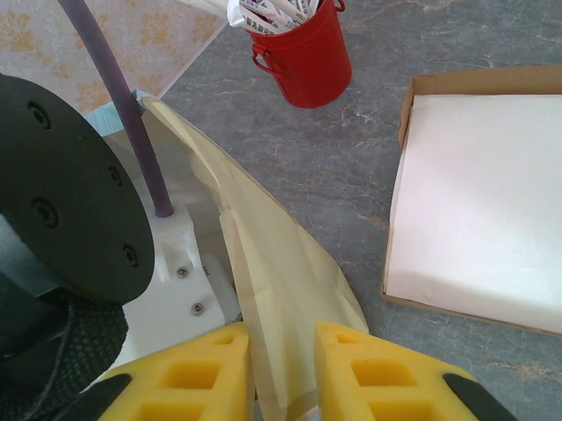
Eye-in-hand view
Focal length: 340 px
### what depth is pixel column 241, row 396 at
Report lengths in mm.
about 70 millimeters

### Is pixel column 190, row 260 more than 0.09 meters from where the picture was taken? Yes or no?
yes

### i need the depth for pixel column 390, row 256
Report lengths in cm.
about 29.3 centimeters

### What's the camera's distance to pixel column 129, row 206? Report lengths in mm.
about 105 millimeters

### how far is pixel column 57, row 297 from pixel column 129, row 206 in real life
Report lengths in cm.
about 4.3 centimeters

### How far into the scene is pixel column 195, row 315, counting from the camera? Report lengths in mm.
about 156 millimeters

